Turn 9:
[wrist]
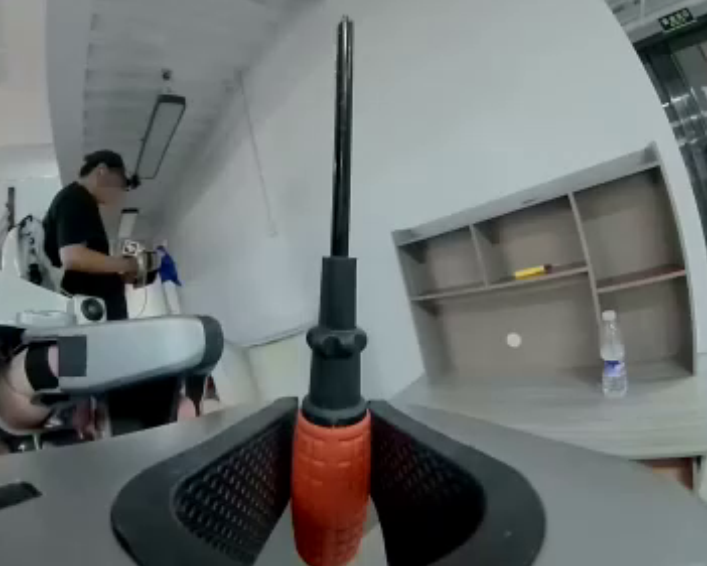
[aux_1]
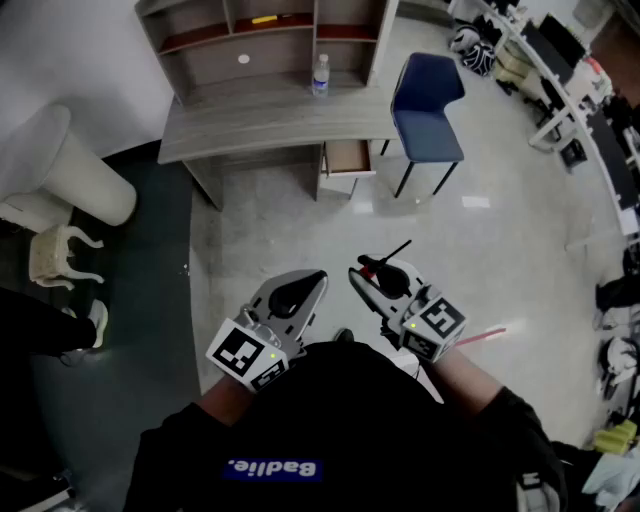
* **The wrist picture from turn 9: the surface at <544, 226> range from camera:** 2.8 feet
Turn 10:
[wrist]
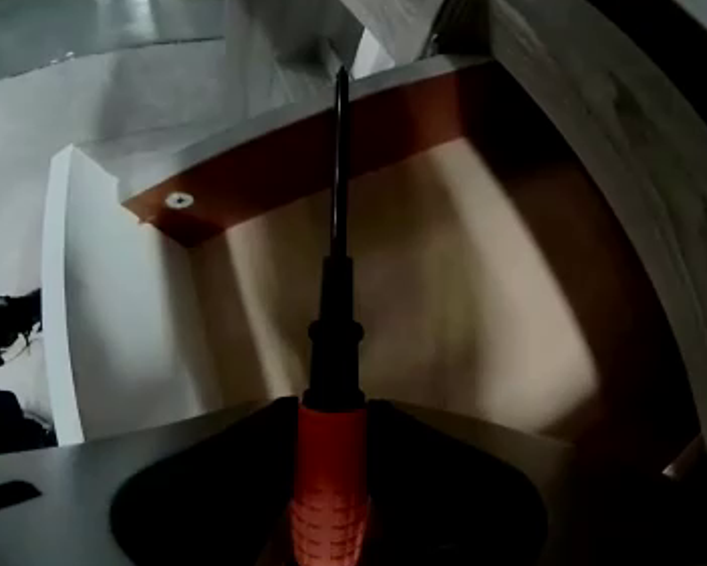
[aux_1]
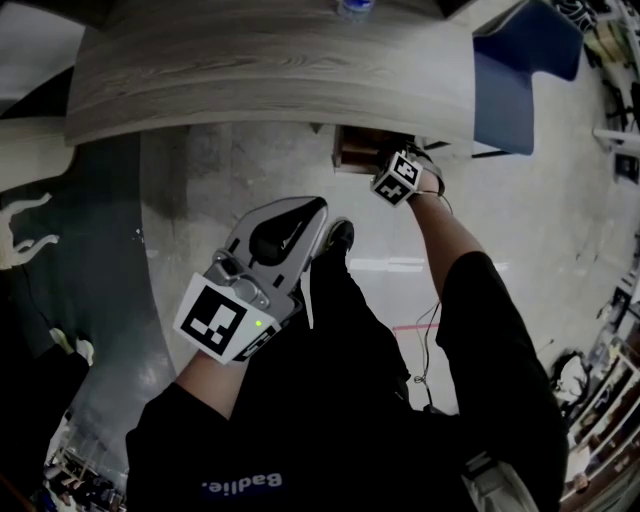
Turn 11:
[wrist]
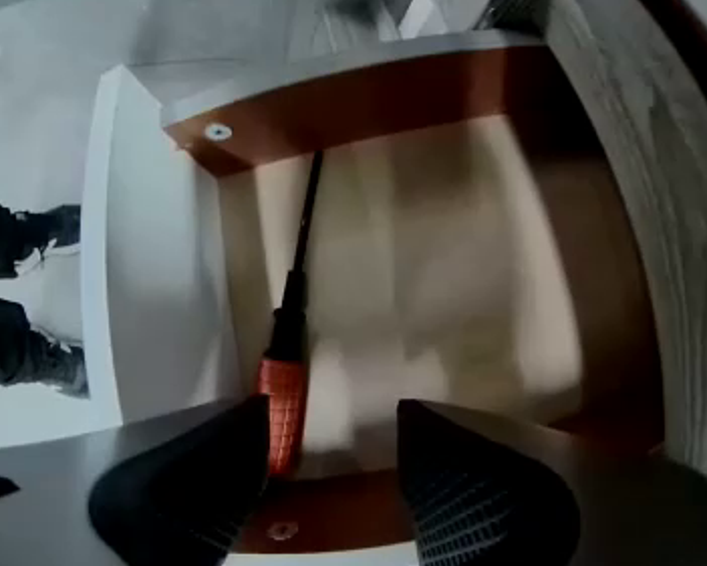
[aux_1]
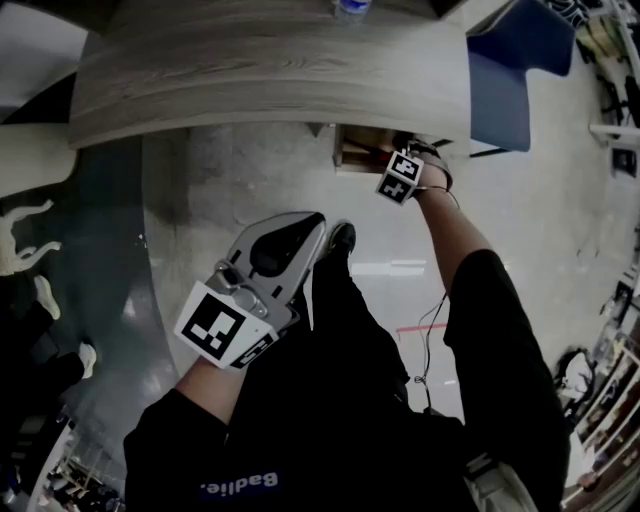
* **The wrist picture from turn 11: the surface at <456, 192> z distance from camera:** 0.5 feet
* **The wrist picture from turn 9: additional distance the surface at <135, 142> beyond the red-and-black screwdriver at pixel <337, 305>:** 6.6 feet
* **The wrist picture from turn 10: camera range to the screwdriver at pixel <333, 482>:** 0.3 feet
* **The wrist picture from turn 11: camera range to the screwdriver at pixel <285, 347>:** 0.4 feet
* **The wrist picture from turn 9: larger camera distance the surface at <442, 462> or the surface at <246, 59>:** The surface at <246, 59>
